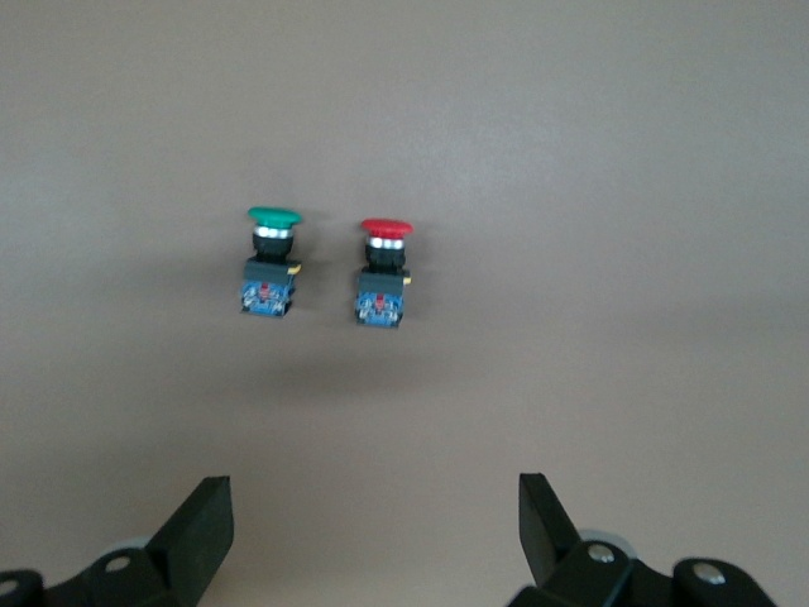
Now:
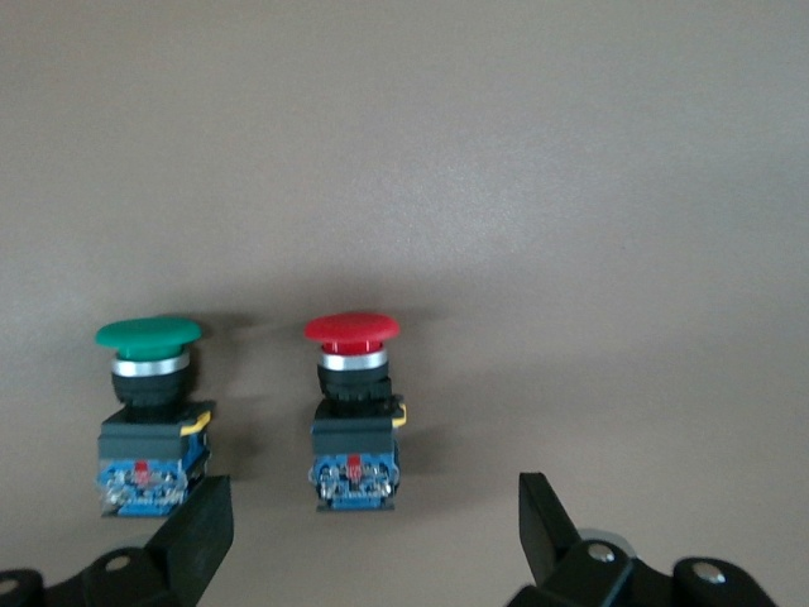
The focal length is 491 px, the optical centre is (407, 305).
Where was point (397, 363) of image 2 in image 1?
[409, 251]
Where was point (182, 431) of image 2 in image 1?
[288, 271]
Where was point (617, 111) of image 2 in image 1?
[555, 120]
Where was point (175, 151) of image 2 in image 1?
[296, 111]
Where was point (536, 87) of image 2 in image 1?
[509, 100]
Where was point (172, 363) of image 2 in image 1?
[286, 232]
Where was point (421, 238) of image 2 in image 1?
[432, 180]
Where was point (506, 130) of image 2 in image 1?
[489, 123]
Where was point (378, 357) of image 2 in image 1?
[400, 243]
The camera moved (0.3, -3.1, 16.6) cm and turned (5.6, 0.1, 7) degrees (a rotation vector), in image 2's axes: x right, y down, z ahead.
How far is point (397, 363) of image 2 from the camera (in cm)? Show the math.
Same point in image 1: (409, 251)
Lens distortion: small
Corrected for the turn = (409, 251) rotated by (-5.6, -0.1, -7) degrees = (404, 299)
Parallax in y = 299 - 363 = -64 px
Pixels from centre = 299 - 305 = -6 px
Depth = (focal length · move down - pixels from centre · move ahead) / parallax = (491 · (-3.1) - (-6) · 16.6) / (-64) = (-1522.1 - (-99.6)) / (-64) = -1422.5 / (-64) = 22.2 cm
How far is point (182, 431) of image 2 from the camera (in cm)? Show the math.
Same point in image 1: (288, 271)
Lens distortion: small
Corrected for the turn = (288, 271) rotated by (-5.6, -0.1, -7) degrees = (287, 334)
Parallax in x = 287 - 182 = 105 px
Pixels from centre = 287 - 407 = -120 px
Depth = (focal length · move right - pixels from centre · move ahead) / parallax = (491 · 0.3 - (-120) · 16.6) / 105 = (147.3 - (-1992)) / 105 = 2139.3 / 105 = 20.4 cm
